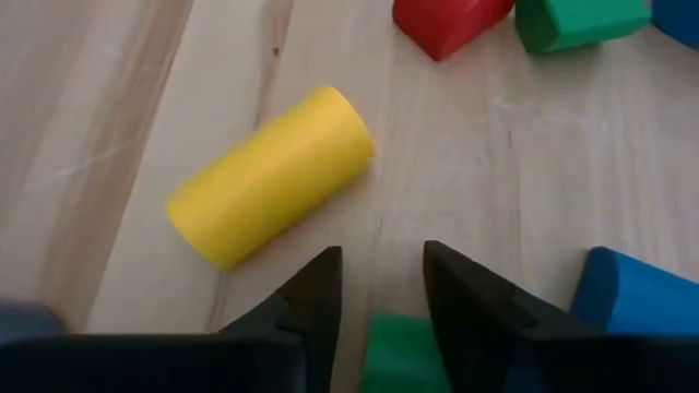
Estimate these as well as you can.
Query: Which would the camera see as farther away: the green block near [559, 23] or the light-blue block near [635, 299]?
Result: green block
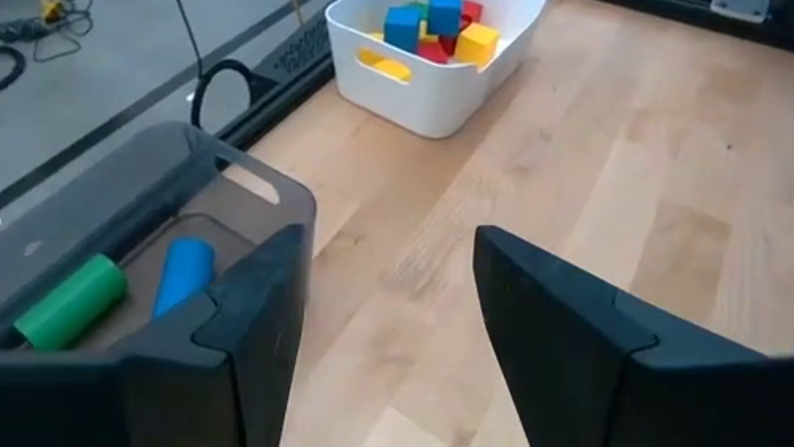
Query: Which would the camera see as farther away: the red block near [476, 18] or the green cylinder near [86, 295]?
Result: red block
